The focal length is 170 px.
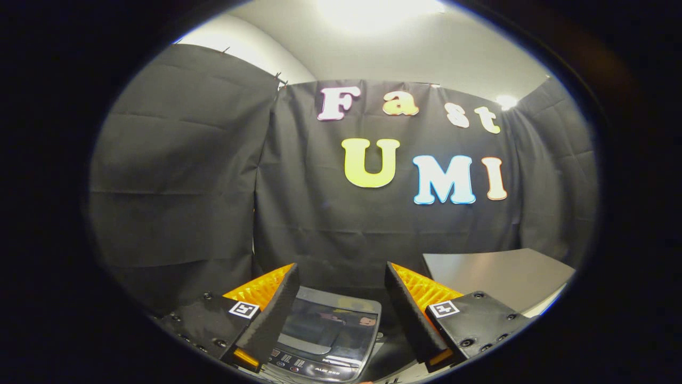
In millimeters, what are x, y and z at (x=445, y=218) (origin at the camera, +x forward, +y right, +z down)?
(832, 537, 119)

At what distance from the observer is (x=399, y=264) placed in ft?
2.791

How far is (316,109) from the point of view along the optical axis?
97.9 centimetres

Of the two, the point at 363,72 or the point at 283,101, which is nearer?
the point at 283,101

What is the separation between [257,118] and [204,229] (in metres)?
0.753

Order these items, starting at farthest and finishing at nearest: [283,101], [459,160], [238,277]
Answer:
[283,101] → [459,160] → [238,277]

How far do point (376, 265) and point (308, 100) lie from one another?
1252mm

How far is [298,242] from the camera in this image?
2.852ft

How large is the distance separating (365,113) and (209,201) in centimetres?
102.8

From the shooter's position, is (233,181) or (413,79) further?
(413,79)

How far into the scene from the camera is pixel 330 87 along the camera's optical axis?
3.255 ft

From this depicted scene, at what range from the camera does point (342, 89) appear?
98.1 cm

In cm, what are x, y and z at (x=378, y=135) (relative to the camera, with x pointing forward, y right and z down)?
(94.1, 19.0, -42.6)

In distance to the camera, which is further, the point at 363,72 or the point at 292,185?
the point at 363,72

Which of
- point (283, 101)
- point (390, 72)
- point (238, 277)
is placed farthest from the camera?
point (390, 72)

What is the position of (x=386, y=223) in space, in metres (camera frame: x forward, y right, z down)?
(0.885, 0.209, 0.143)

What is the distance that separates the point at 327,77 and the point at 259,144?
6.556 ft

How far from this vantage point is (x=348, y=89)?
3.207ft

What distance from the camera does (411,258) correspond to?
845 mm

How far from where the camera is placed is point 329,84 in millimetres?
996

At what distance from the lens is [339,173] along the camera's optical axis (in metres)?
0.931

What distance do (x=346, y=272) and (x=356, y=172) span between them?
0.625m

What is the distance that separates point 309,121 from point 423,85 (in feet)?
2.912
